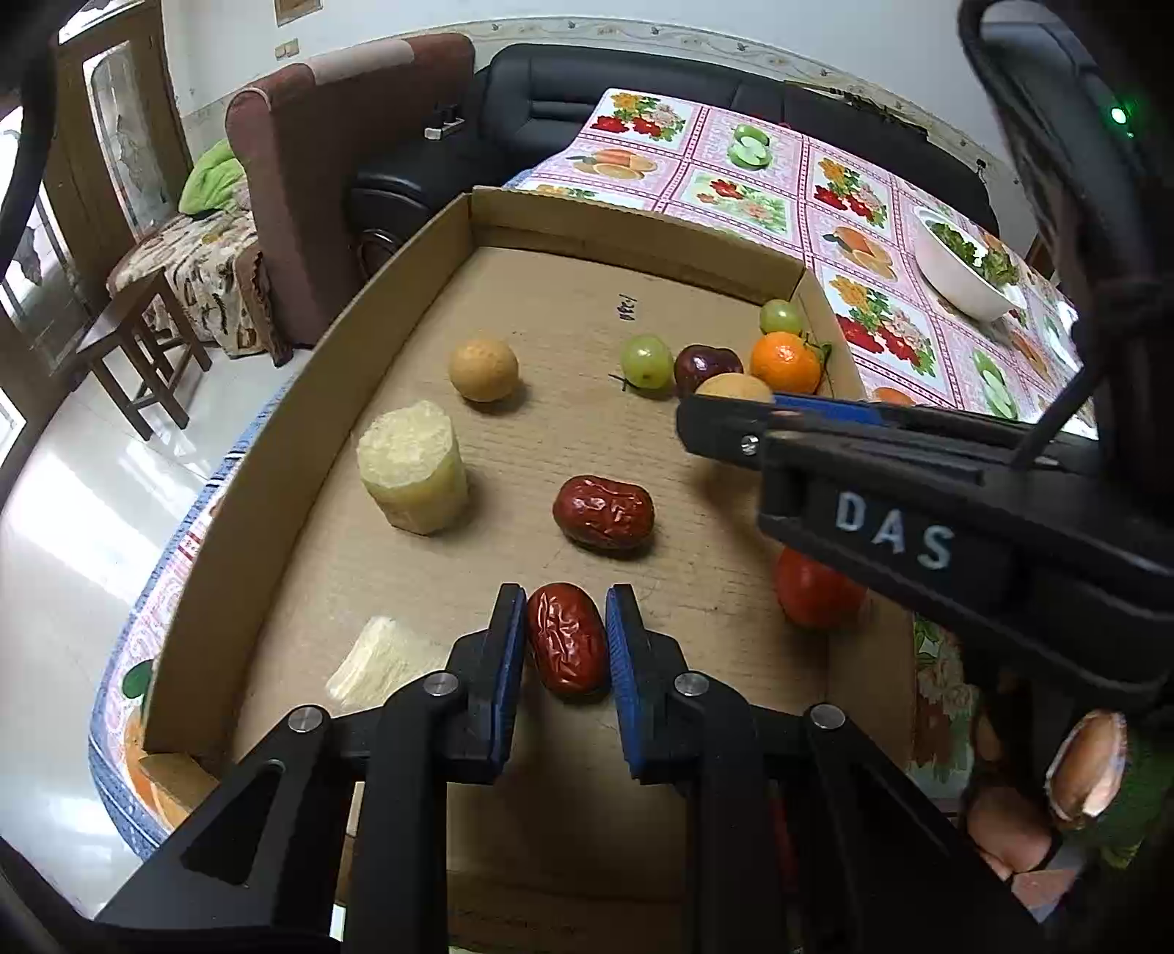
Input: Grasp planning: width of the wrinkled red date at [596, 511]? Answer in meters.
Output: 0.021 m
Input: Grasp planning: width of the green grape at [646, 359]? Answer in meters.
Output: 0.021 m
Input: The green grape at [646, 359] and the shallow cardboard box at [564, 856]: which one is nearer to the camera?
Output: The shallow cardboard box
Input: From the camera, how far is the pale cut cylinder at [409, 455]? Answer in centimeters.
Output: 12.5 cm
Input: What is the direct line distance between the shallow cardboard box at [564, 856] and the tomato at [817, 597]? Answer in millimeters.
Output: 106 mm
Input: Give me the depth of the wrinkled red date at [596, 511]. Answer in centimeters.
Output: 13.4 cm
